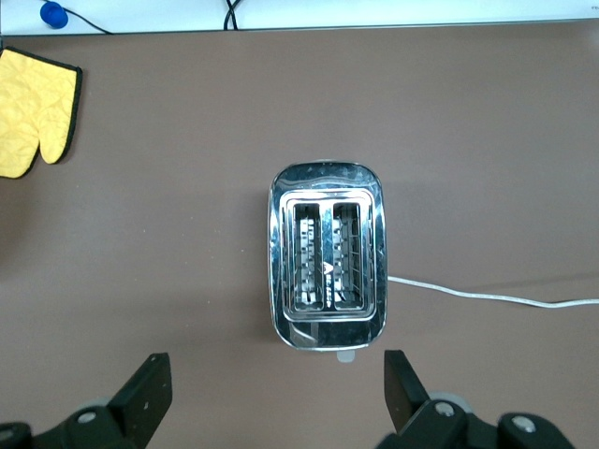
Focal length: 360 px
The depth of the spot at (570, 143) is 66.0 cm.
Looking through the camera, the spot at (426, 64) is about 66.7 cm away.
The spot at (367, 52) appears at a camera distance of 66.8 cm.
The scene depth at the spot at (151, 212) is 65.7 cm.
The picture puts the spot at (495, 146) at a depth of 66.1 cm.
In this image, the depth of the spot at (576, 391) is roughly 64.4 cm.
The distance of the spot at (367, 52) from the spot at (576, 391) is about 72.1 cm.
From the viewpoint of this photo, the spot at (132, 267) is 65.3 cm away.
